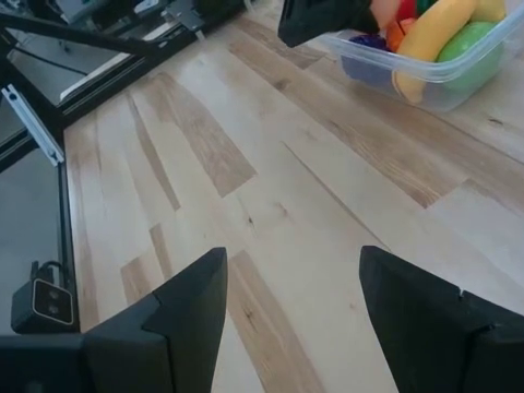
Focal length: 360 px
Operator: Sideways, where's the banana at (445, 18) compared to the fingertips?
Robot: 14.8 cm right
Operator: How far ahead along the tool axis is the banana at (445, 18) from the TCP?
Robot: 24.2 cm
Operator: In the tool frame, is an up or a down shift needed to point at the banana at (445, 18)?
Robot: up
